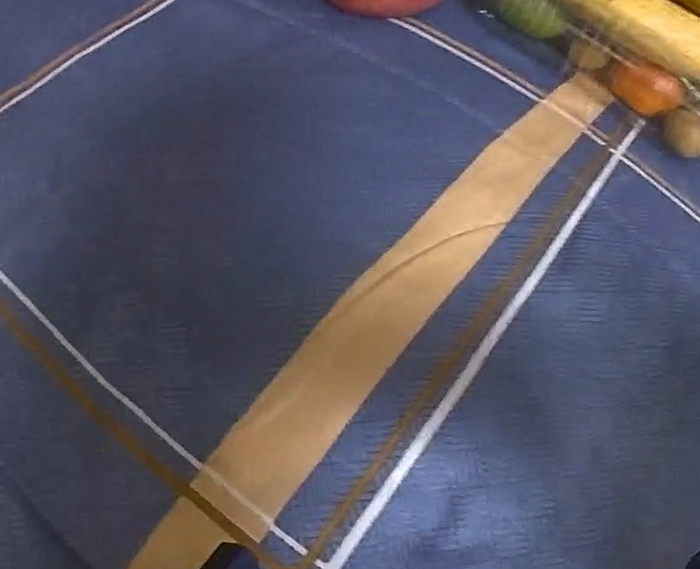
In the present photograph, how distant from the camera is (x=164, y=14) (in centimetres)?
24.8

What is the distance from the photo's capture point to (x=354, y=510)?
0.137 metres

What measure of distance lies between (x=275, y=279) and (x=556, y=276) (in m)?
0.099

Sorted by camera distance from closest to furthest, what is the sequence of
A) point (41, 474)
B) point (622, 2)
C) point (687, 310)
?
1. point (41, 474)
2. point (687, 310)
3. point (622, 2)

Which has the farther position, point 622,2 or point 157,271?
point 622,2

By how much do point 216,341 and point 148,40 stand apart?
6.67 inches

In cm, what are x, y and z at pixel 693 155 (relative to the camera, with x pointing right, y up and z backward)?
(17.7, 7.8, -24.2)

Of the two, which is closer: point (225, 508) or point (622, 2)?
point (225, 508)

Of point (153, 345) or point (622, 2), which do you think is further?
point (622, 2)

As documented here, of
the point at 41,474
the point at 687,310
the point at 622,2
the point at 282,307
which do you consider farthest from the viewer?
the point at 622,2

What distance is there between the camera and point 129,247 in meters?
0.172

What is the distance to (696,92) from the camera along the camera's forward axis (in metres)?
0.224

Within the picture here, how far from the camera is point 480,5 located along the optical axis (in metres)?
0.283

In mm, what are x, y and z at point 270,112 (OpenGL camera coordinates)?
(-34, 71, -212)

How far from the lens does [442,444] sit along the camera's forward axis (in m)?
0.149

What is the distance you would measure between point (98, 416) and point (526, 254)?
6.04 inches

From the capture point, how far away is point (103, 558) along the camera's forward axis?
122 millimetres

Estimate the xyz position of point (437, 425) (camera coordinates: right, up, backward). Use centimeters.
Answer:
(2.5, -4.1, -15.2)

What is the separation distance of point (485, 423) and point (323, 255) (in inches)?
2.96

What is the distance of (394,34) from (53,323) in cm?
20.3

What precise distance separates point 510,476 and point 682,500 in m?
0.067

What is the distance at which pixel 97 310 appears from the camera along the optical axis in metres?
0.159

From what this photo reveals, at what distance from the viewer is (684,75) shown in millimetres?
221
